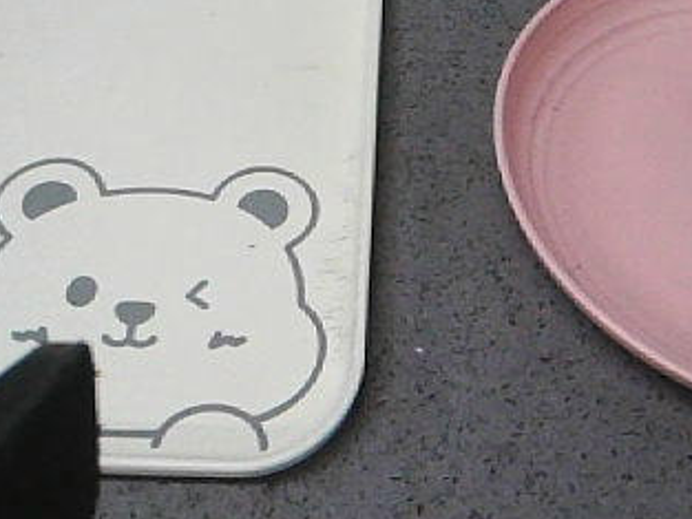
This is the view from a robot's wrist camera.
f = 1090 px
Check which of point (x=34, y=398) and point (x=445, y=32) is farther from the camera.
point (x=445, y=32)
Check which of point (x=266, y=308) and point (x=449, y=96) is farther from the camera.
point (x=449, y=96)
Check which of point (x=118, y=9) and point (x=248, y=268) is farther from the camera.
point (x=118, y=9)
From where this photo was taken, how far away is point (x=637, y=133)? [millimetres] Just the number.
376
How far apart, point to point, are point (x=34, y=398) and point (x=266, y=308)? [millimetres] Just the number.
236
